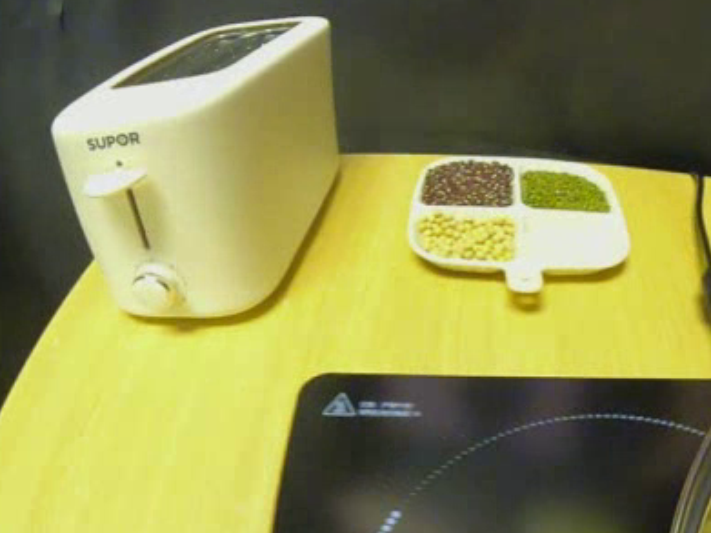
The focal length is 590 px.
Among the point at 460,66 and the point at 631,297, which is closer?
the point at 631,297

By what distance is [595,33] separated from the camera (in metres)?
0.435

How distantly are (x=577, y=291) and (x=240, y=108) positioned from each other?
0.801 feet

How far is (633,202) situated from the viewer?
17.28 inches

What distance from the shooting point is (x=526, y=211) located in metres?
0.411

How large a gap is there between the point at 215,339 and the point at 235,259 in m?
0.059

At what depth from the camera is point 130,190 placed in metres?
0.293

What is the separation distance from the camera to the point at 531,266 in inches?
13.96

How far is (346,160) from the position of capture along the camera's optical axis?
20.94 inches

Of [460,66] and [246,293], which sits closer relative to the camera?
[246,293]

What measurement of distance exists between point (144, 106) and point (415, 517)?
9.81 inches

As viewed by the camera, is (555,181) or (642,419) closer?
(642,419)

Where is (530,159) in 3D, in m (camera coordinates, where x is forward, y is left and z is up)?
(0.483, -0.144, 0.108)

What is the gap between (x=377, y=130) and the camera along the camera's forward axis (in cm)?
55.8

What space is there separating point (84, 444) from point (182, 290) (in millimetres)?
114

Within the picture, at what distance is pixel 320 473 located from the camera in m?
0.215

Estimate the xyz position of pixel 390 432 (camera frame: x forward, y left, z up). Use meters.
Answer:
(0.227, -0.012, -0.075)
